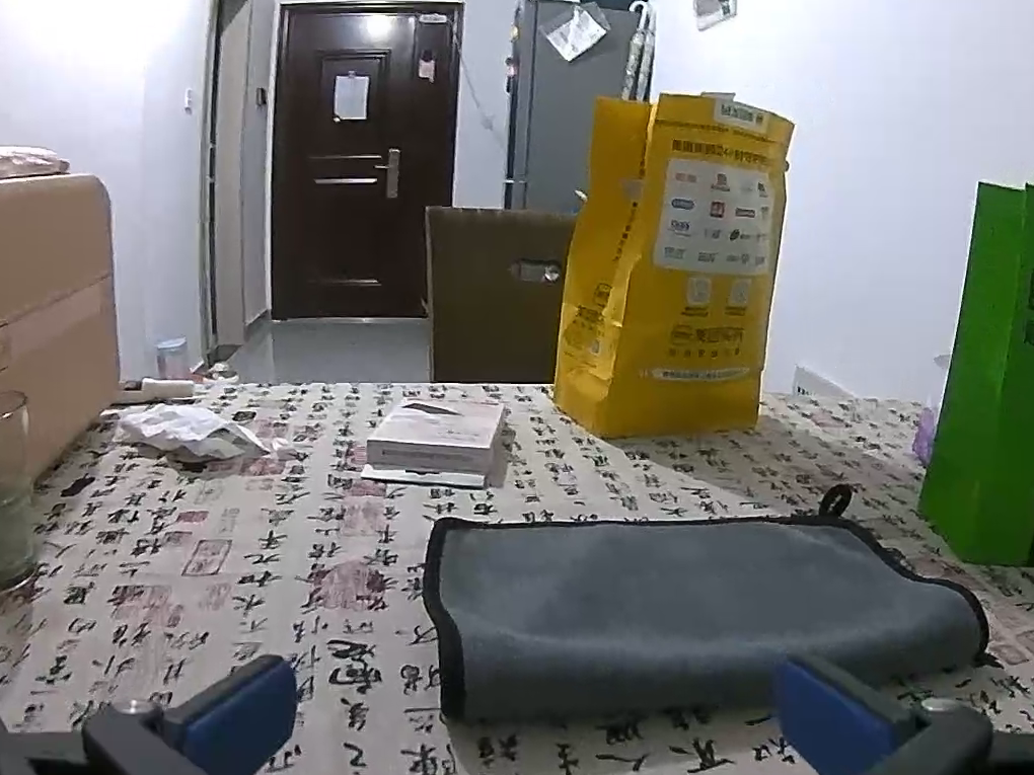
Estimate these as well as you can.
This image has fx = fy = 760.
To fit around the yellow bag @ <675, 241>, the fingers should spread 19cm.
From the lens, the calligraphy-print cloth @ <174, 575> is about 41cm away.
